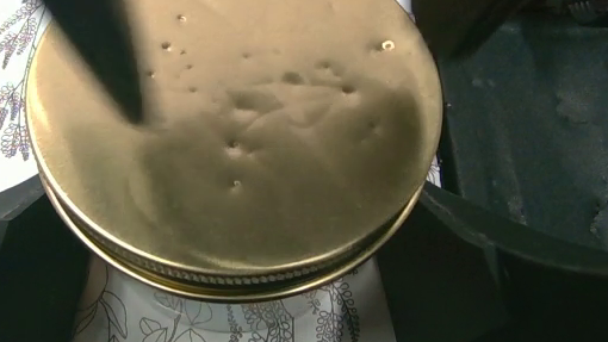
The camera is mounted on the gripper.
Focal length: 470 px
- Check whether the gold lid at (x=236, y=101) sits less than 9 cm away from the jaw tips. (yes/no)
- yes
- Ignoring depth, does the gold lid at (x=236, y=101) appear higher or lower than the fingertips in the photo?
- higher
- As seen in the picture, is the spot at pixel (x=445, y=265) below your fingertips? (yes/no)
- yes
